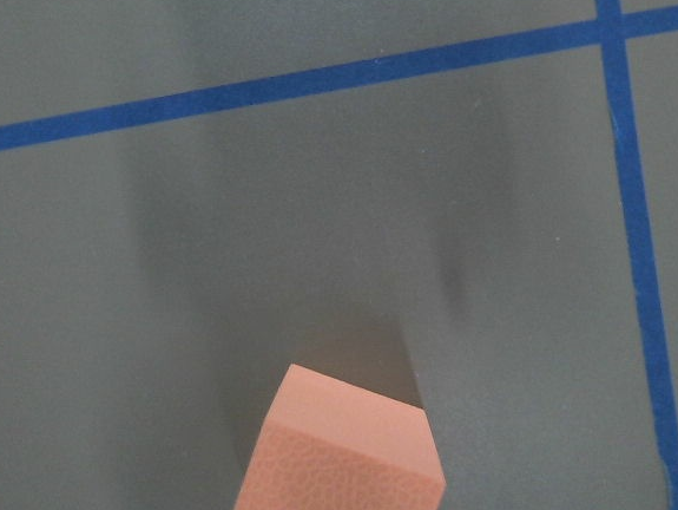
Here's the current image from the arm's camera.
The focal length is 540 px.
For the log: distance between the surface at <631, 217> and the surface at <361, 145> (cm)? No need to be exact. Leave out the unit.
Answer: 12
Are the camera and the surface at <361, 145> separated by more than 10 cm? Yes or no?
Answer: yes
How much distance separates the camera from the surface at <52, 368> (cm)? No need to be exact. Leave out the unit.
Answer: 24
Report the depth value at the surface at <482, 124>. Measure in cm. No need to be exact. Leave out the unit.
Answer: 22
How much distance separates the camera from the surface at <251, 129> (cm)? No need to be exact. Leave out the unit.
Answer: 23
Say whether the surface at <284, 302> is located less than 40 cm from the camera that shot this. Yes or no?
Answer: yes
